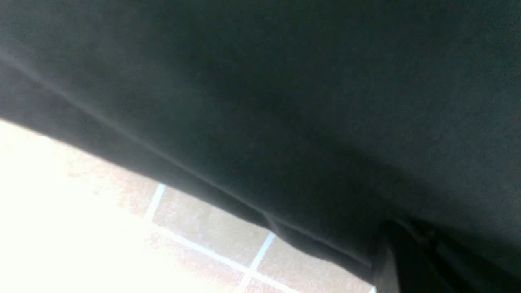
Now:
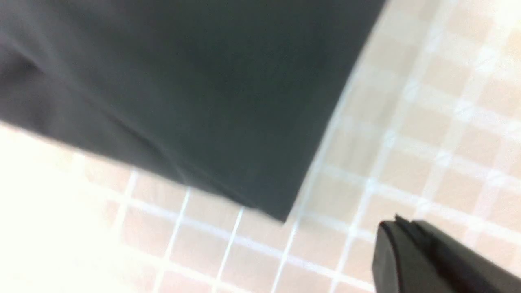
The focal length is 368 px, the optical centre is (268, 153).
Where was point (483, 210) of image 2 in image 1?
out of view
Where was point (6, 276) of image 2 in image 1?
out of view
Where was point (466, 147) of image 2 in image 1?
out of view
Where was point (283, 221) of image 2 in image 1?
out of view
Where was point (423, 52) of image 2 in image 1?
out of view
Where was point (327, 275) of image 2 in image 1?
out of view
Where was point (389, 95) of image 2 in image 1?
out of view
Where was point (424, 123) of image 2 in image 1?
out of view
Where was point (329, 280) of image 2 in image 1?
out of view
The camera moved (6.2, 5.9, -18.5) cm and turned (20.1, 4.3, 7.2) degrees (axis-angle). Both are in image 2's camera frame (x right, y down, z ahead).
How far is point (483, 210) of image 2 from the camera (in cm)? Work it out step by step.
Same point in image 1: out of view, so can't triangulate
Depth by eye ≈ 29.9 cm
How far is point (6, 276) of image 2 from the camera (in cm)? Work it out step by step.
Same point in image 1: out of view, so can't triangulate
Depth by eye ≈ 31.7 cm
